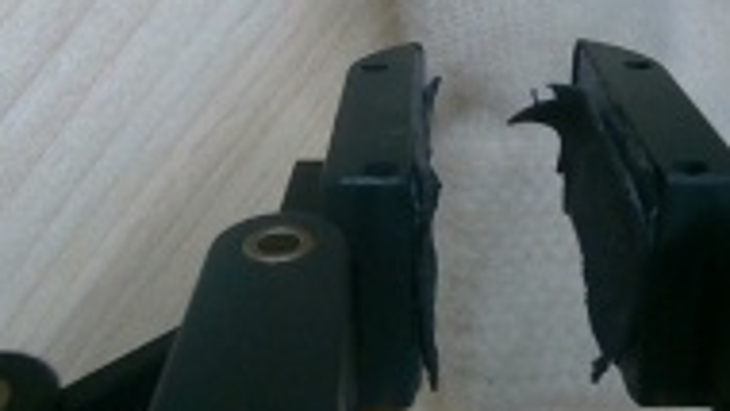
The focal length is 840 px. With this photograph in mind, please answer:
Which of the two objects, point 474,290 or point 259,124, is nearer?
point 474,290

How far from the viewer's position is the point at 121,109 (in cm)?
15.8

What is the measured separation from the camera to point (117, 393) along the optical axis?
0.073 metres

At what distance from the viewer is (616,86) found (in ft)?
0.319

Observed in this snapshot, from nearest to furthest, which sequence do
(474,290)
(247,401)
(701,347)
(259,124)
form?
(247,401)
(701,347)
(474,290)
(259,124)

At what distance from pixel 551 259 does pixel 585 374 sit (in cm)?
2.1

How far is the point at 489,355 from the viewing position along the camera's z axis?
0.140 metres

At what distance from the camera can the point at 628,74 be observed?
0.100 meters

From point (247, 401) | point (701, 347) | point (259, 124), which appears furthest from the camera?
point (259, 124)

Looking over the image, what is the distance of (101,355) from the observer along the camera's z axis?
0.149 meters

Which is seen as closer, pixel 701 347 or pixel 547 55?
pixel 701 347

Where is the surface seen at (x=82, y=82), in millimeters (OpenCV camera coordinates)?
(-52, -23, 159)

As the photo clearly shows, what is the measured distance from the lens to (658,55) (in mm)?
150

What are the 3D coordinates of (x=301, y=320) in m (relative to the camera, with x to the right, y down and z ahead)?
(-0.005, 0.009, 0.069)

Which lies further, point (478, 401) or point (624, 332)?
point (478, 401)

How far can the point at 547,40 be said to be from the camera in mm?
139

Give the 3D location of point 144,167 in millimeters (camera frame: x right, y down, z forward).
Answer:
(-40, -7, 156)

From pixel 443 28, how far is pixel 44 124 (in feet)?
0.245

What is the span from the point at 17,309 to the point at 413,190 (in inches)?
3.71

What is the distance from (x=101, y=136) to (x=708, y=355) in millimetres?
114

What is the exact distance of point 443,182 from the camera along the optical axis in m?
0.135

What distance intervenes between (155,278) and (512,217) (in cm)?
6.4

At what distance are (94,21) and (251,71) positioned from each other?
0.031m
